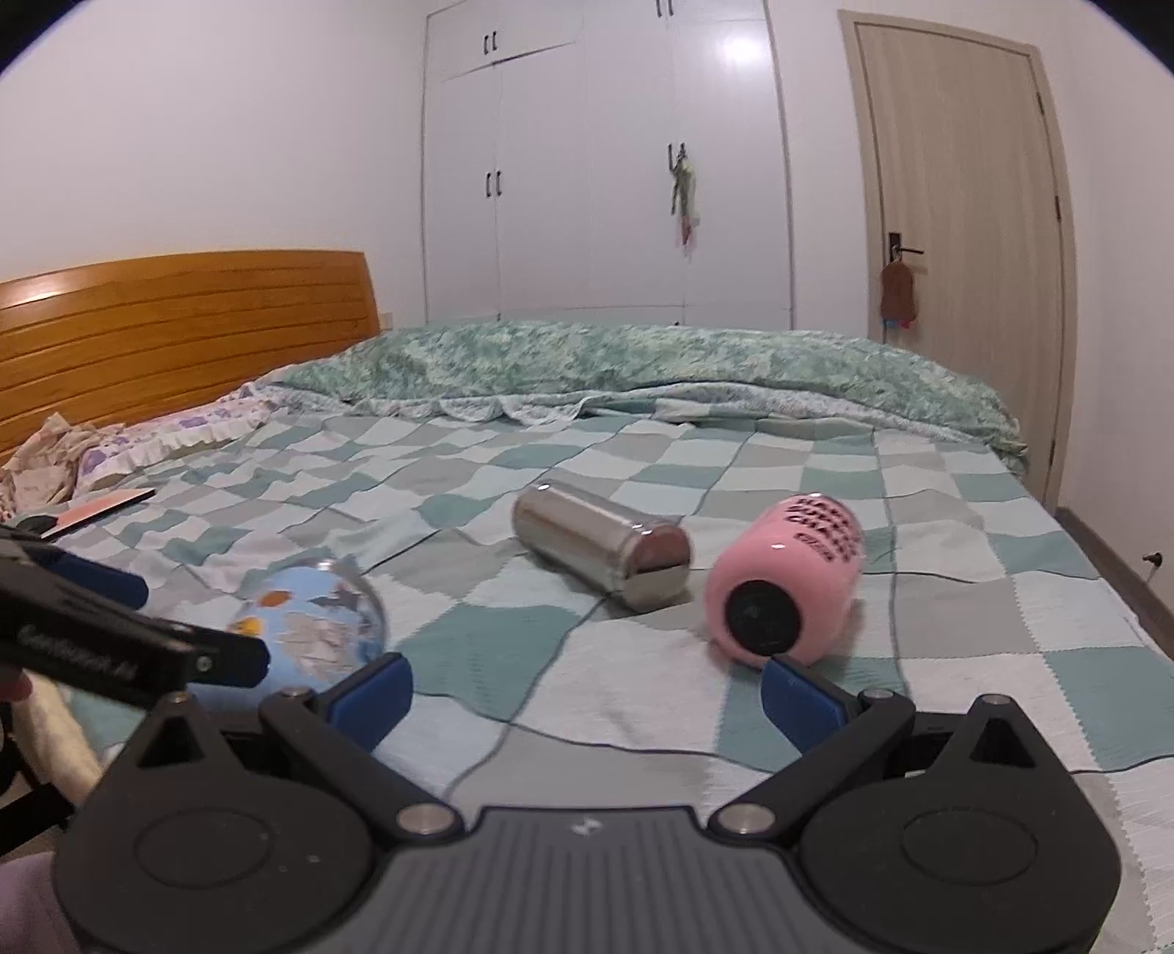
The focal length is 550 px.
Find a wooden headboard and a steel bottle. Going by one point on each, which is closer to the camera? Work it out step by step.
Wooden headboard: at (183, 329), depth ≈ 125.6 cm
Steel bottle: at (601, 544), depth ≈ 36.8 cm
Compare the depths: 36.8 < 125.6
Answer: steel bottle
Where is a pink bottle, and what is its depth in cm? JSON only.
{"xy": [786, 579], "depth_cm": 26.7}
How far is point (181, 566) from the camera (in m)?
0.411
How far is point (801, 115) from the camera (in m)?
1.543
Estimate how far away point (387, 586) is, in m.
0.393
